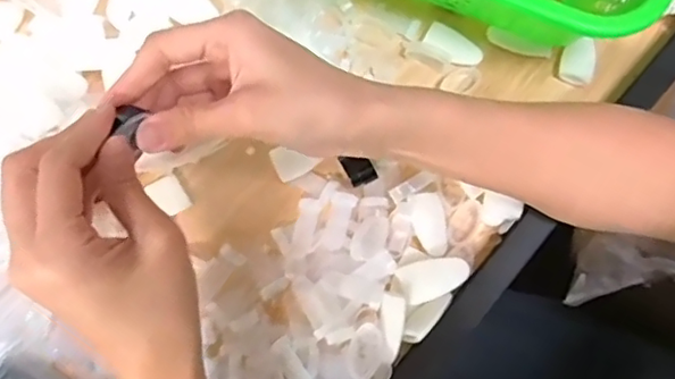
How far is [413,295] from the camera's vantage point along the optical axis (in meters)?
0.40

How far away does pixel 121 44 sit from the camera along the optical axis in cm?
43.3

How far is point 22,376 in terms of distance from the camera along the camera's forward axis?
0.34 meters

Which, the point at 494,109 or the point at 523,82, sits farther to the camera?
the point at 523,82

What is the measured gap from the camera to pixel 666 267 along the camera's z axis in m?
0.49

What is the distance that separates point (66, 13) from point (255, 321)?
255mm

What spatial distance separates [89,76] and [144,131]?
147mm

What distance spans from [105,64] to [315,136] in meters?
0.19

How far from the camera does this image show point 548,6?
1.273ft

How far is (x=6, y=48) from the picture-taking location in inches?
17.12

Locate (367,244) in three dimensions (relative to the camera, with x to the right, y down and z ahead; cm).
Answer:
(1.8, 3.5, 40.8)

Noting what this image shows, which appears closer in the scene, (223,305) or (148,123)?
(148,123)

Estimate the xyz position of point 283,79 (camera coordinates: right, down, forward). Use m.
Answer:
(-0.027, -0.054, 0.311)

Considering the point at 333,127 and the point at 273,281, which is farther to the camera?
the point at 273,281

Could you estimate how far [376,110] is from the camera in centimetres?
32.3

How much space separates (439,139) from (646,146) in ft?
0.40

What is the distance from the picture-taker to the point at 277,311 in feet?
1.32

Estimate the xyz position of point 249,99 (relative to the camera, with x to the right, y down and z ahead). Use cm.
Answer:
(-4.2, -4.3, 30.5)

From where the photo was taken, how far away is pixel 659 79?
48.7cm

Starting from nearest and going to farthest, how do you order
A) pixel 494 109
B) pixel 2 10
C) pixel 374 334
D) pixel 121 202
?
1. pixel 121 202
2. pixel 494 109
3. pixel 374 334
4. pixel 2 10

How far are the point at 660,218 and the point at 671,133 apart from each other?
5.0 centimetres

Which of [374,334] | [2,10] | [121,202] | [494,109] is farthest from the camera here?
[2,10]

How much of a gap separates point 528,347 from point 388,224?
0.15 metres
